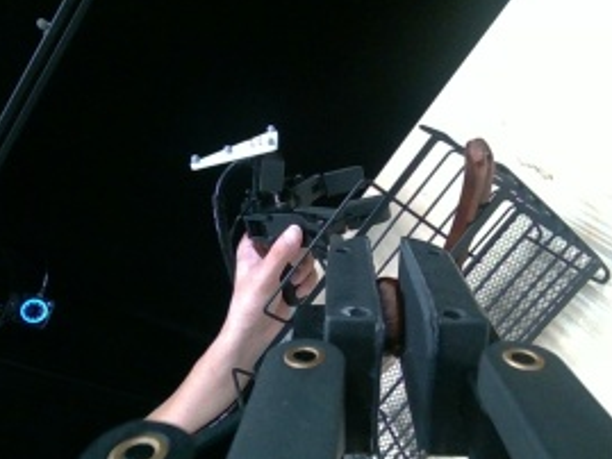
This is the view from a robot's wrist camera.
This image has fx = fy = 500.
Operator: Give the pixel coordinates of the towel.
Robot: towel not found
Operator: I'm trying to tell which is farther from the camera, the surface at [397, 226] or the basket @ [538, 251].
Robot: the surface at [397, 226]
